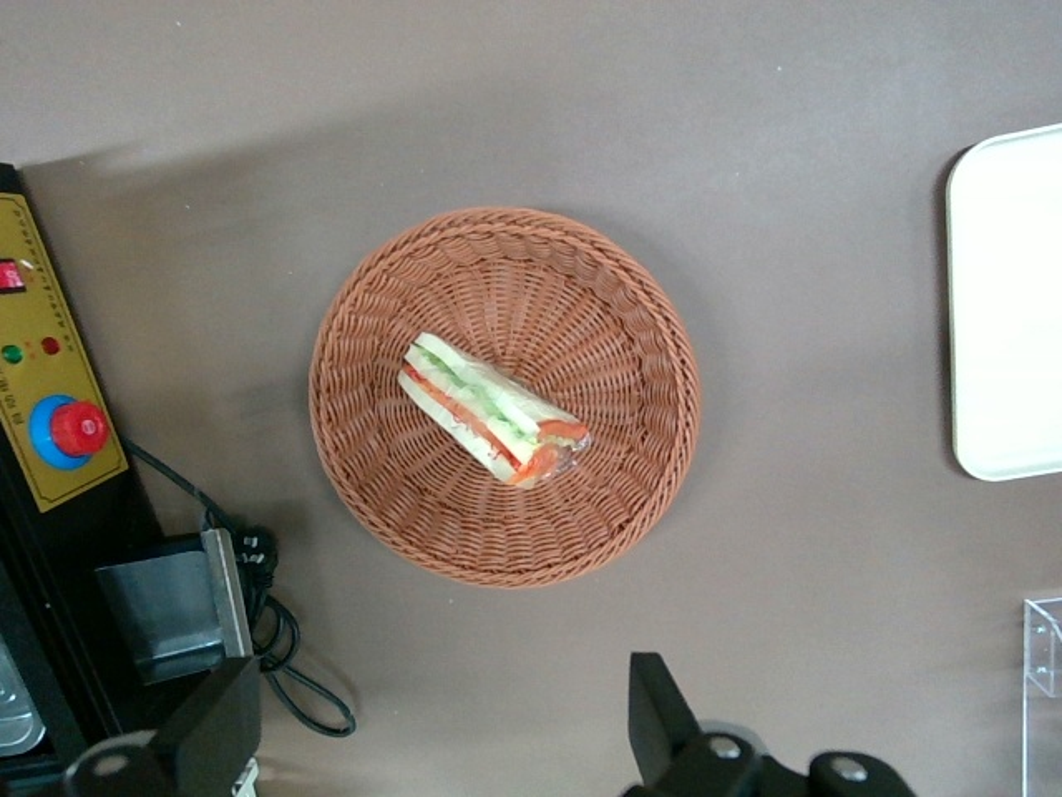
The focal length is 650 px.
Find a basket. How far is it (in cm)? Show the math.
Position in the image: (382, 482)
Opposite edges: (309, 398), (699, 398)
Size in the image = 699 - 309 = 390 px
Physical size ~ 28.9 cm
Distance from the camera = focal length * physical size / size in the image = 650 * 28.9 / 390 = 48.2 cm
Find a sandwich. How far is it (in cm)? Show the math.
Position in the image: (492, 409)
Opposite edges: (466, 448), (509, 379)
Size in the image = sqrt((509 - 466)**2 + (448 - 379)**2) = 81 px
Physical size ~ 5.8 cm
Distance from the camera = focal length * physical size / size in the image = 650 * 5.8 / 81 = 46.5 cm
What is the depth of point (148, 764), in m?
0.103
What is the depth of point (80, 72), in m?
0.483
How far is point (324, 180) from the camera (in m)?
0.496
